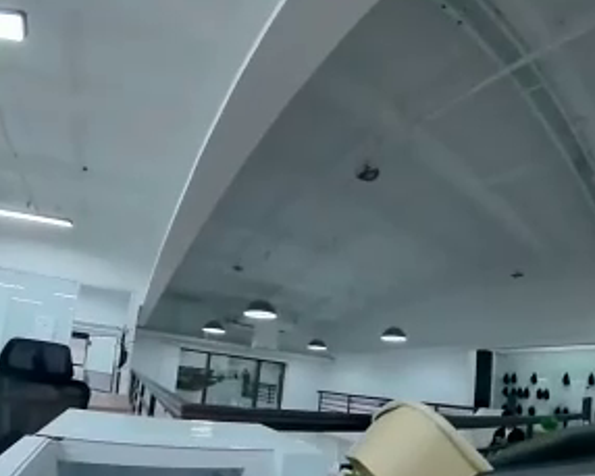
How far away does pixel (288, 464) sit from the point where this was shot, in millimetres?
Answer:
I'd say 384 mm.
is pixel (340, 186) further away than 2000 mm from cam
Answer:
yes
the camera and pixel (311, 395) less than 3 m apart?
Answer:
no
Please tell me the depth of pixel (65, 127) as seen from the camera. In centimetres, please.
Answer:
The depth is 329.0 cm.
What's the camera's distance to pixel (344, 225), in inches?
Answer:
Around 178.3 in.
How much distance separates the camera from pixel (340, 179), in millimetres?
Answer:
Depth: 3728 mm.
